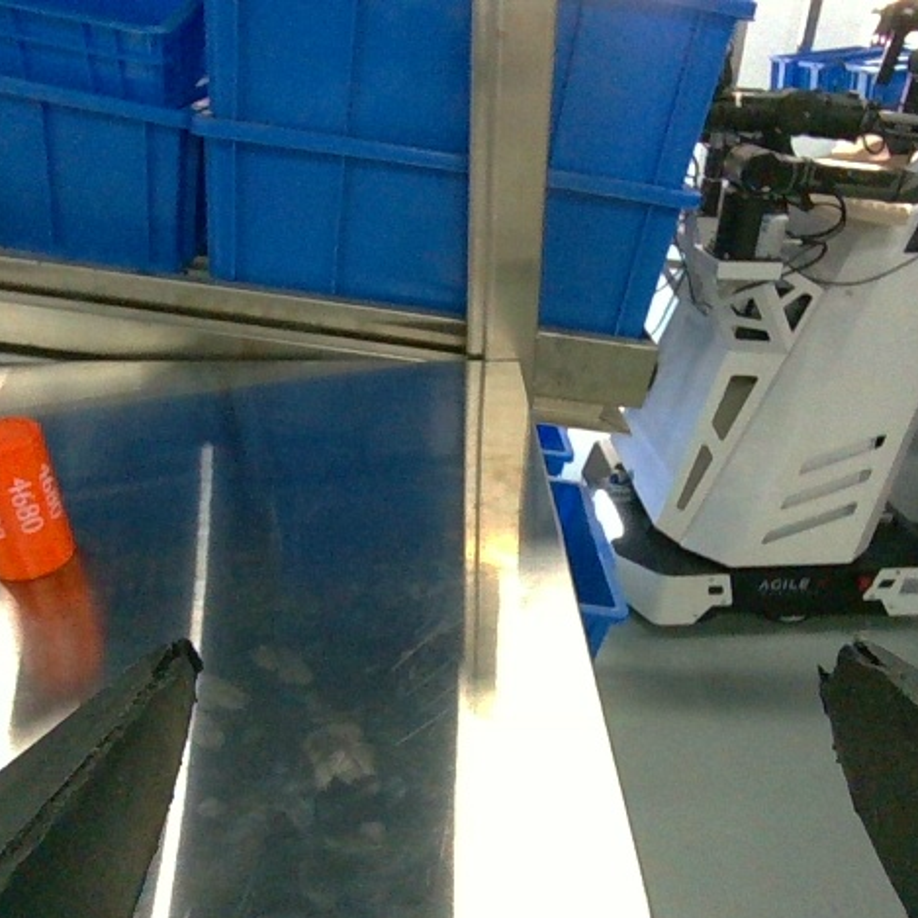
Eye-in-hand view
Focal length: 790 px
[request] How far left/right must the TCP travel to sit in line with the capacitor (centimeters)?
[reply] left 24.2 centimeters
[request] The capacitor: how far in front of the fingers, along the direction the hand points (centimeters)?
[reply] approx. 28.4 centimeters
